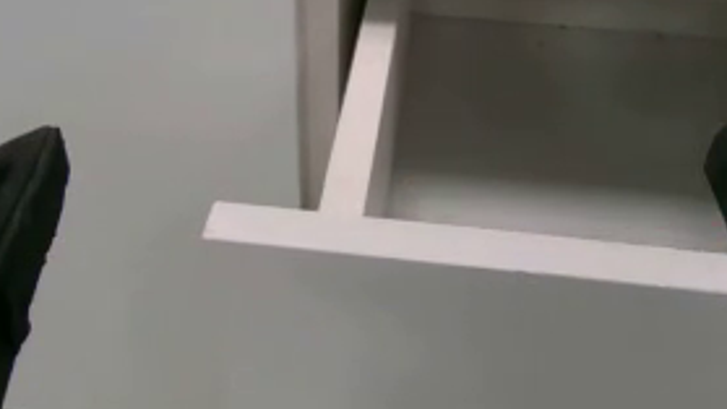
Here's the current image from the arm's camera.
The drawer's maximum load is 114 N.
Of the two, point [449, 71] and the drawer located at [548, 352], which is closest to the camera?
drawer located at [548, 352]
What's the distance to point [631, 366] from the camera position, in cm?
29.0
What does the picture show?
A close view from above of an open, empty-looking white drawer, with dark gripper fingers at the left and right edges.
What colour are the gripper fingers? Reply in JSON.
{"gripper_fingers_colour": "black"}
Between point [19, 27] and point [571, 397], which is nearer the lens?
point [571, 397]
I'm trying to figure out if point [673, 358] or point [160, 272] is closer to the camera. Which?
point [673, 358]
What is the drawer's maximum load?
The drawer's maximum load is 114 N.
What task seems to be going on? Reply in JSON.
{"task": "opening or closing a drawer"}
